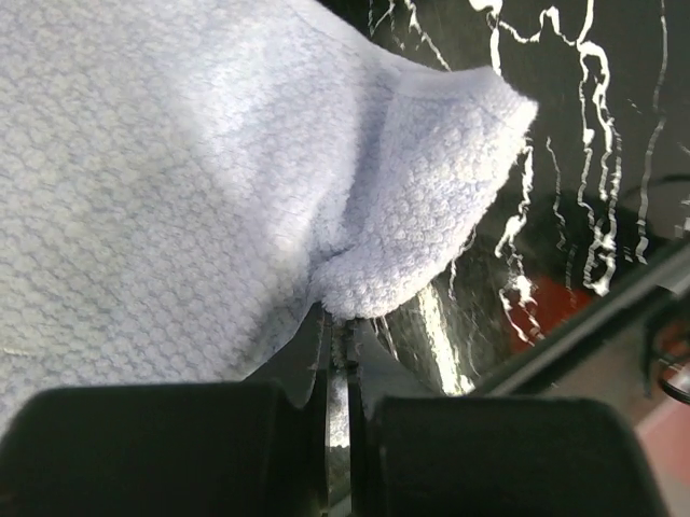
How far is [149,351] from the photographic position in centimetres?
12.2

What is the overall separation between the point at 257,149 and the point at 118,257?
0.158ft

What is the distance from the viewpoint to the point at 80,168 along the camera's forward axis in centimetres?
10.4

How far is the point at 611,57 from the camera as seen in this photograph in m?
0.187

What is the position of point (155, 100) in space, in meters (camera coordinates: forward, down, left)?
(0.106, -0.041, 0.048)

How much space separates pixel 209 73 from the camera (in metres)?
0.108

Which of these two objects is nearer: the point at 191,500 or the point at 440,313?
the point at 191,500

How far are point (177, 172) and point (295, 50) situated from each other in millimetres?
47

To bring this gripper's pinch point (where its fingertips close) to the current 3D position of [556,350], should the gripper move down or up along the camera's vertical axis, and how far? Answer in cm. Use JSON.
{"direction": "down", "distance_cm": 3.4}

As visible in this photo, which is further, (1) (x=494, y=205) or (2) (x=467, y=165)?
(1) (x=494, y=205)

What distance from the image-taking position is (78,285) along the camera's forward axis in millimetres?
111

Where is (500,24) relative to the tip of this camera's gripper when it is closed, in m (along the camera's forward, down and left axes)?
(0.006, -0.108, -0.059)

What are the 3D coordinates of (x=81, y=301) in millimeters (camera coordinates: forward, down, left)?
(112, 10, 72)

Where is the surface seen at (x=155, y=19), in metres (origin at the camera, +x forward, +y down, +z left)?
(0.101, -0.059, 0.047)

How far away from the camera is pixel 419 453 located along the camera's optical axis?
0.031 m

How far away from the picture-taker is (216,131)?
0.113 meters

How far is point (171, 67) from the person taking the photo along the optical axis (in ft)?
0.344

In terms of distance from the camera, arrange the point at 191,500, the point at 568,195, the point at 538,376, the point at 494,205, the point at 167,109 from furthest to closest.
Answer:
1. the point at 538,376
2. the point at 568,195
3. the point at 494,205
4. the point at 167,109
5. the point at 191,500

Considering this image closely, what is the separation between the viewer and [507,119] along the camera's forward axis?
103mm

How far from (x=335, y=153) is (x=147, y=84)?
0.053m

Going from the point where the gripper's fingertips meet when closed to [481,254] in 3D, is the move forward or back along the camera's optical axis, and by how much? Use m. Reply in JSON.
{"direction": "forward", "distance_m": 0.042}

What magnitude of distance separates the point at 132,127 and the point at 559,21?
164mm

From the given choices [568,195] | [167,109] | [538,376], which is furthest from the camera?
[538,376]

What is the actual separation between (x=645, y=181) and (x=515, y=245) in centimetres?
9.8

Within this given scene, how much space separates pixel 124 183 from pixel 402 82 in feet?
0.271

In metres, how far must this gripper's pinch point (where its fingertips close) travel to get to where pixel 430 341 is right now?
0.065

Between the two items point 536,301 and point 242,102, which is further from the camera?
point 536,301
